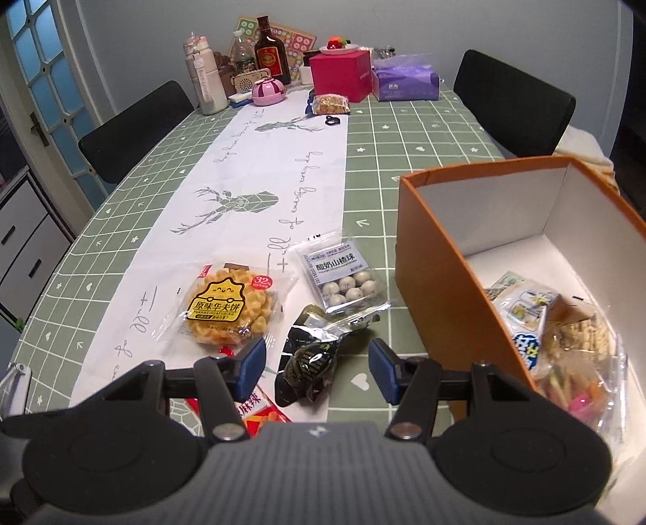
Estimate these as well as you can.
Weighing the spot at pixel <122, 87> against the spot at pixel <217, 231> for camera distance, the nearer is the spot at pixel <217, 231>.
Weighing the spot at pixel <538, 367> against the spot at pixel <477, 250> for camera distance, the nearer is the spot at pixel <538, 367>.
Weighing the spot at pixel <136, 184> against the spot at pixel <560, 221> for camera distance, the nearer is the spot at pixel <560, 221>.
The range from the camera to the spot at pixel <127, 340> is 29 cm.
The Euclidean distance from the spot at pixel <560, 221> to the spot at pixel <217, 231> measures 43 cm.
distance from the spot at pixel <127, 340> to the spot at pixel <538, 367> is roughly 39 cm
